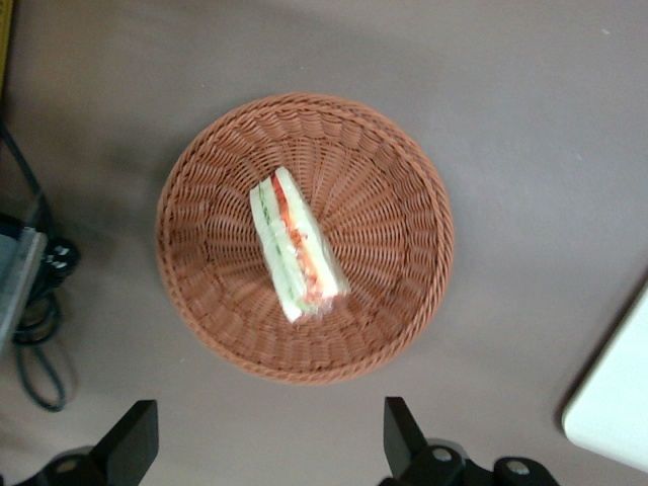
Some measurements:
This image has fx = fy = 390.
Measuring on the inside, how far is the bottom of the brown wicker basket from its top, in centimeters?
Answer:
4
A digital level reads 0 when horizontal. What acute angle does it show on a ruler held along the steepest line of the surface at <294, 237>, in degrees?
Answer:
39
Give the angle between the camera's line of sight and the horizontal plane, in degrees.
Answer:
77
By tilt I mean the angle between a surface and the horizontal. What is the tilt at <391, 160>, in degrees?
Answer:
66
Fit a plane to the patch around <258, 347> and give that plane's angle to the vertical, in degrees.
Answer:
40
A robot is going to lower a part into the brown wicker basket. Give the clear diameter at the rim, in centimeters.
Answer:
28
